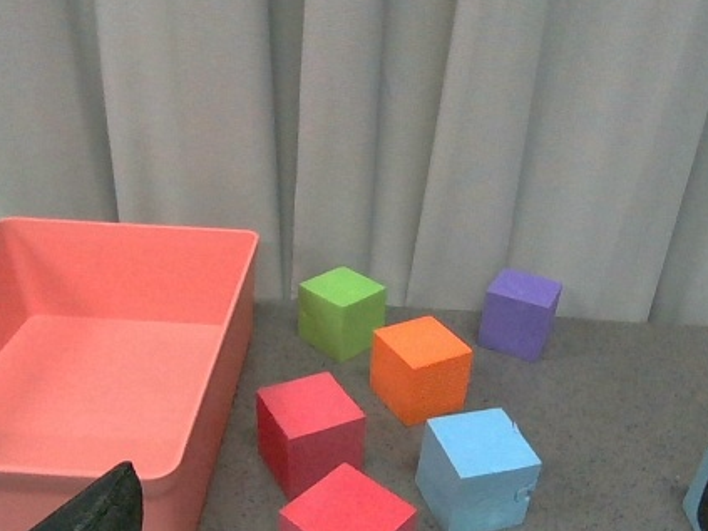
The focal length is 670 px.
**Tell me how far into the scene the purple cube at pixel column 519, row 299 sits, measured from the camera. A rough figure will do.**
0.63 metres

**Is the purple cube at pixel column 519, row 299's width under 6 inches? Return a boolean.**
true

